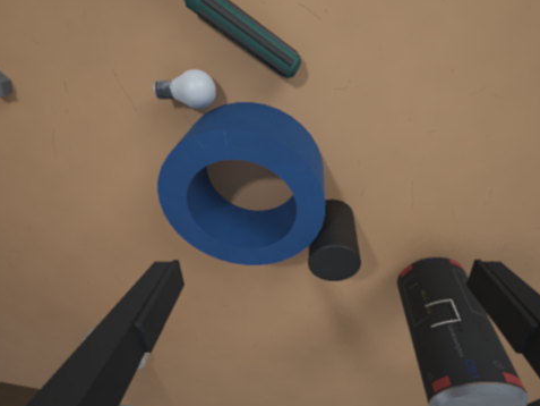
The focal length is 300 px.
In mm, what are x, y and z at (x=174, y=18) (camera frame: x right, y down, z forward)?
(-56, -110, 190)

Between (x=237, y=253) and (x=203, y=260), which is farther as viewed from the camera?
(x=203, y=260)

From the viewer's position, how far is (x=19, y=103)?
0.239 metres

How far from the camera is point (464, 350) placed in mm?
198

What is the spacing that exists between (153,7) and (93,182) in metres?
0.154

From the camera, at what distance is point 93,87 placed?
0.223 m

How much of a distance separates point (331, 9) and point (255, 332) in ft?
1.186

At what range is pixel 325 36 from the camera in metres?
0.183

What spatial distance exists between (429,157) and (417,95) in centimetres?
4.9

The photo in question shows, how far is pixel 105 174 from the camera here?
0.267 meters

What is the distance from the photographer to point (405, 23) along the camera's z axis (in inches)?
6.79

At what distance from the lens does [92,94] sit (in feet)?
0.743

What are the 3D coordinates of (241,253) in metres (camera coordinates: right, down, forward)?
(-0.021, 0.040, 0.235)

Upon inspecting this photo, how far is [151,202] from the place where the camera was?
10.99 inches

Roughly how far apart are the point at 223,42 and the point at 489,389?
0.921 feet
